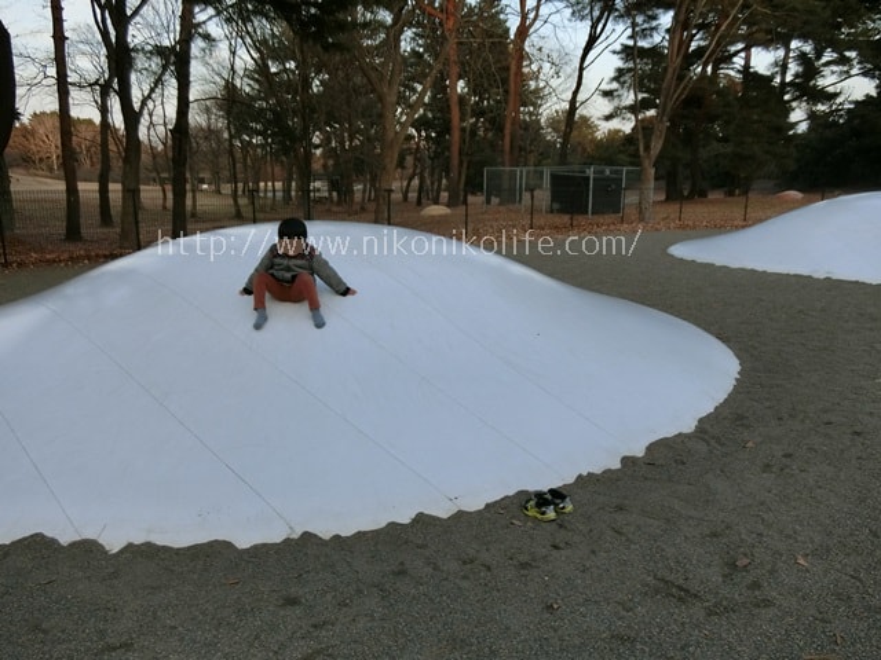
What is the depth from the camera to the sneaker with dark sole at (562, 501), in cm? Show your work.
Opposite edges: (556, 488), (566, 514)
Real size across the view ≈ 13.4 cm
Size in pixels = √((566 − 556)² + (514 − 488)²) = 28 px
Focal length ≈ 660 px
Distance = focal length × real size / size in pixels = 660 × 13.4 / 28 = 315.9 cm
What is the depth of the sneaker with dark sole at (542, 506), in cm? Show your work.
Opposite edges: (522, 506), (555, 506)
Real size across the view ≈ 15.2 cm
Size in pixels = 555 − 522 = 33 px
Distance = focal length × real size / size in pixels = 660 × 15.2 / 33 = 304.0 cm
